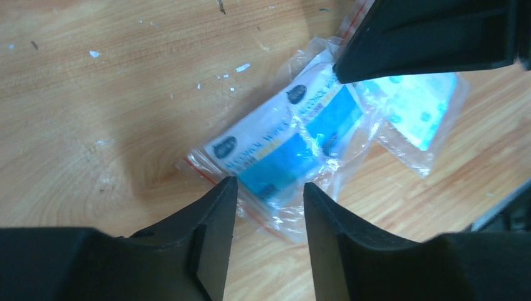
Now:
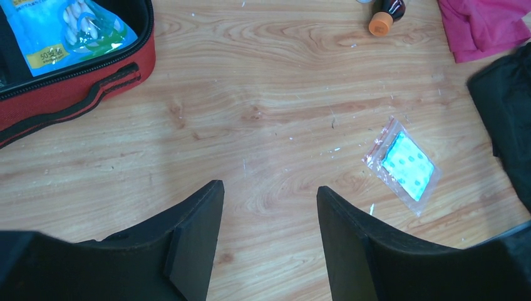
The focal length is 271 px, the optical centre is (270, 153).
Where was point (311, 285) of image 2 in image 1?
out of view
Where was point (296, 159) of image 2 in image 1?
[127, 110]
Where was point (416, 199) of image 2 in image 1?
[423, 146]
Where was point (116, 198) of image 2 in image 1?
out of view
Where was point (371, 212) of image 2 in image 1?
[335, 190]
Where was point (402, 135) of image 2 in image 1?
hidden
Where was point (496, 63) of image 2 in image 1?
out of view
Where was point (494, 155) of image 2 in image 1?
out of view
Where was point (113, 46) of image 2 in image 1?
out of view
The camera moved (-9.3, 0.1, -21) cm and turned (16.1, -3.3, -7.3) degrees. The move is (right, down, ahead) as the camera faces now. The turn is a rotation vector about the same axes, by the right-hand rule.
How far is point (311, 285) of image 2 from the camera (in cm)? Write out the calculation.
Same point in image 1: out of view, so can't triangulate
Estimated depth ≈ 34.4 cm
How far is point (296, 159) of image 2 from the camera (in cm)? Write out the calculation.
Same point in image 1: (127, 110)
Lens distortion: small
With the camera's turn undone = (127, 110) rotated by (-16.1, 3.3, 7.3) degrees = (150, 170)
Parallax in x = 150 − 296 = -146 px
Pixels from centre = 150 − 270 = -120 px
Depth = (focal length × move right − pixels from centre × move ahead) / parallax = (271 × (-9.3) − (-120) × (-21)) / (-146) = (-2520.3 − 2520) / (-146) = -5040.3 / (-146) = 34.5 cm
